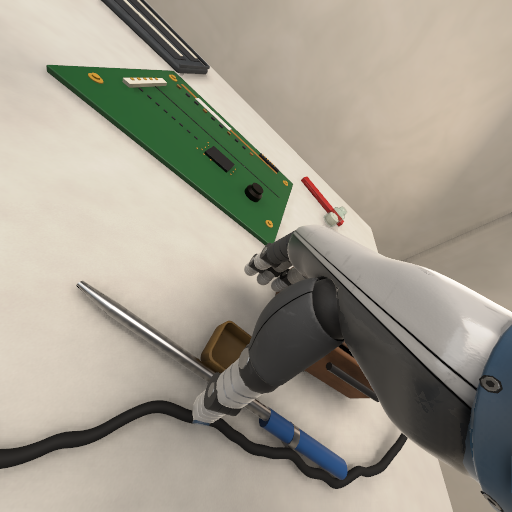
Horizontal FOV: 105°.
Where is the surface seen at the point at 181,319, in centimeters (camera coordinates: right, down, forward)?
(-9.6, 8.2, 25.3)

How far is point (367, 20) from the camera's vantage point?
3.819ft

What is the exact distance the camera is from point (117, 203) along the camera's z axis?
10.95 inches

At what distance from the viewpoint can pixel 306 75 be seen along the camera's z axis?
4.546ft

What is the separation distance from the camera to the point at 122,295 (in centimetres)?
22.7

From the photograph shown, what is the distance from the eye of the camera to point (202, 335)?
258 mm

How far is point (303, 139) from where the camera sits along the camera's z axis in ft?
5.386

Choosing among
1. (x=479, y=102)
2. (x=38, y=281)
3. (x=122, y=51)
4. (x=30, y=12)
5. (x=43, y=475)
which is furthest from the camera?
(x=479, y=102)

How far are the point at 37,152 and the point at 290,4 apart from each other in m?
1.766

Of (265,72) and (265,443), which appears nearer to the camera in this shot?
(265,443)

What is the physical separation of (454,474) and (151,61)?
2247 millimetres

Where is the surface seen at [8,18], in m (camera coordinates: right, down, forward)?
(-0.407, -0.391, 0.323)

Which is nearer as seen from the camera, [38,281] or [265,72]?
[38,281]

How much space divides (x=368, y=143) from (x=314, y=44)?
29.65 inches

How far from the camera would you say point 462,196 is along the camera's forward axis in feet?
5.283

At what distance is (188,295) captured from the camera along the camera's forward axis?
274 millimetres

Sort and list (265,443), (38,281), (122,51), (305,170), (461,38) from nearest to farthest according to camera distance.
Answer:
(38,281) → (265,443) → (122,51) → (305,170) → (461,38)

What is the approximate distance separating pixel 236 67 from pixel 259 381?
199.4cm

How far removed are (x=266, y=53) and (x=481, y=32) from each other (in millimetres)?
1221

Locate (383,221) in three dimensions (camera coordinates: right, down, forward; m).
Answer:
(1.241, -0.336, 1.912)

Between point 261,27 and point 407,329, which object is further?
point 261,27

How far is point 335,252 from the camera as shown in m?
0.109

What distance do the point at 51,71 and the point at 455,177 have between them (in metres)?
2.277
